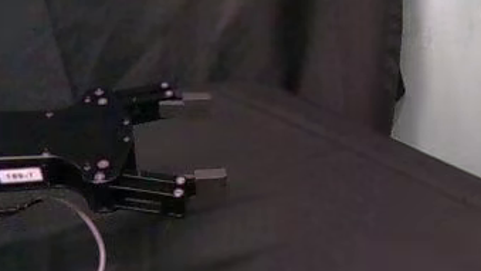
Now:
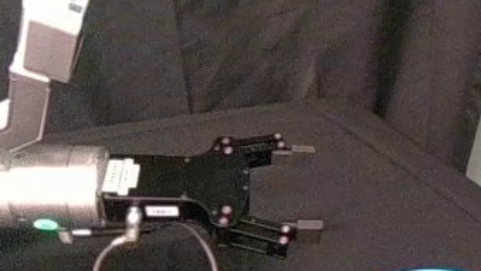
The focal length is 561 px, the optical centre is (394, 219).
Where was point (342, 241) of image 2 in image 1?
[259, 211]
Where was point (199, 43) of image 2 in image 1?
[75, 24]
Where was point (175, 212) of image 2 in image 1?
[37, 175]
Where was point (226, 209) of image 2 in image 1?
[102, 163]
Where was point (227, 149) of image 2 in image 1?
[101, 101]
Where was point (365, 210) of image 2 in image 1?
[283, 179]
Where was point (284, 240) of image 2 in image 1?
[179, 193]
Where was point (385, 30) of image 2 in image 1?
[287, 0]
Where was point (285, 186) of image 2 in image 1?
[190, 165]
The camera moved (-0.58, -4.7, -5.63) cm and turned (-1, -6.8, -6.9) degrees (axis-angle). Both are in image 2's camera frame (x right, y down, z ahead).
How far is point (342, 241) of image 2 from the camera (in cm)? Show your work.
Match in image 1: (259, 211)
Lens distortion: small
With the camera's turn undone = (259, 211) rotated by (1, 6.8, 6.9) degrees = (330, 190)
Disparity in y = 190 − 241 = -51 px
Pixels from centre = 190 − 219 = -29 px
Depth = (focal length × move down − pixels from centre × move ahead) / disparity = (561 × (-4.7) − (-29) × (-5.63)) / (-51) = (-2636.7 − 163.27) / (-51) = -2799.97 / (-51) = 54.9 cm
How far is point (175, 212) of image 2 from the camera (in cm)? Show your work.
Match in image 1: (37, 175)
Lens distortion: small
With the camera's turn undone = (37, 175) rotated by (1, 6.8, 6.9) degrees = (131, 132)
Disparity in y = 132 − 212 = -80 px
Pixels from centre = 132 − 219 = -87 px
Depth = (focal length × move down − pixels from centre × move ahead) / disparity = (561 × (-4.7) − (-87) × (-5.63)) / (-80) = (-2636.7 − 489.81) / (-80) = -3126.51 / (-80) = 39.1 cm
